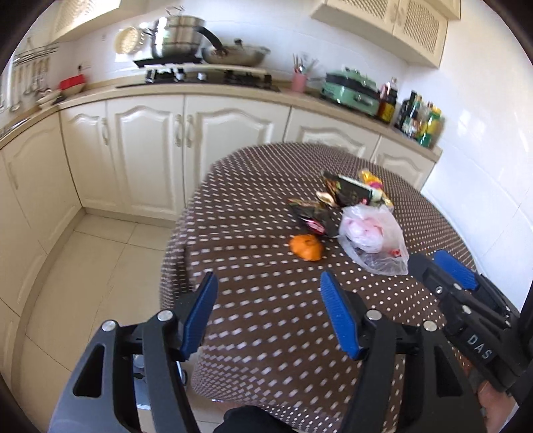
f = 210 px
Input: Need to know the nearer one: the tablecloth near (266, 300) or the mint-green appliance.
Output: The closer one is the tablecloth.
Input: To pick up the orange peel, how wide is it across?
Output: I'd estimate 1.4 inches.
Input: Farther one, the orange peel or the polka-dot desk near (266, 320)?
Output: The orange peel, I'd say.
